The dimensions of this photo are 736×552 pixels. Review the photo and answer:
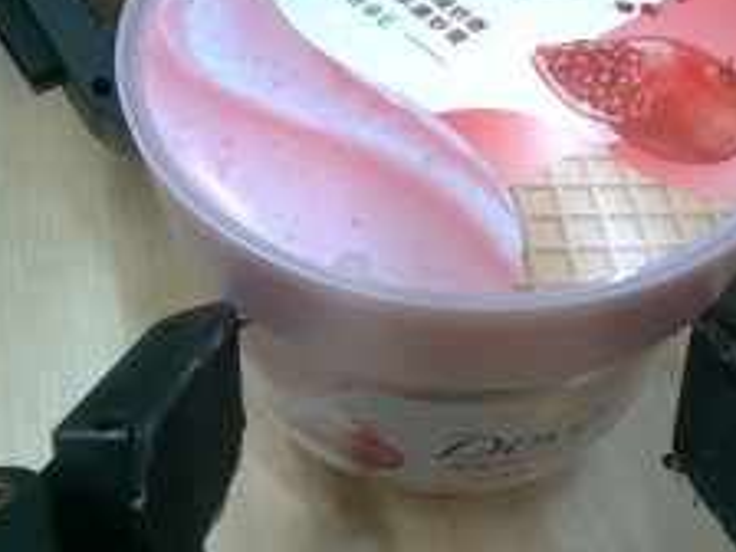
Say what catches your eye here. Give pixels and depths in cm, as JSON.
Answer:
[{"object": "tub", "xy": [468, 418], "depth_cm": 8.5}]

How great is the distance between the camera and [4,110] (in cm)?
22.0

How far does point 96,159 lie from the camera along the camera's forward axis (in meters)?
0.210

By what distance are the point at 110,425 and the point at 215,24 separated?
50 millimetres

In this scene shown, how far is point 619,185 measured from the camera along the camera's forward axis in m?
0.073

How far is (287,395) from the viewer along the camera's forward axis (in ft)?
0.336

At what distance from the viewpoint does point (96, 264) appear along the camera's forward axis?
0.188 meters

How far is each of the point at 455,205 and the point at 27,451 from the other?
0.128 metres

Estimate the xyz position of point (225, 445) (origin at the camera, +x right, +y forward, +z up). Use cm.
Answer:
(-1.7, 8.6, -2.1)

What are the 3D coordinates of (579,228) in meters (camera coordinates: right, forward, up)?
(0.021, 0.071, 0.005)

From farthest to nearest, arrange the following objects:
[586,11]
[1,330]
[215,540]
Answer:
[1,330], [215,540], [586,11]

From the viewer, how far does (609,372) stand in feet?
0.268

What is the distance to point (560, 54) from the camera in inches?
3.25

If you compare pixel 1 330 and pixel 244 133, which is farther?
pixel 1 330

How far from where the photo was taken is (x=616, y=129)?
0.252ft

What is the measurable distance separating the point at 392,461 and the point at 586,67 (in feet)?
0.191

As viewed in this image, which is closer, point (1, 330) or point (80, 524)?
point (80, 524)
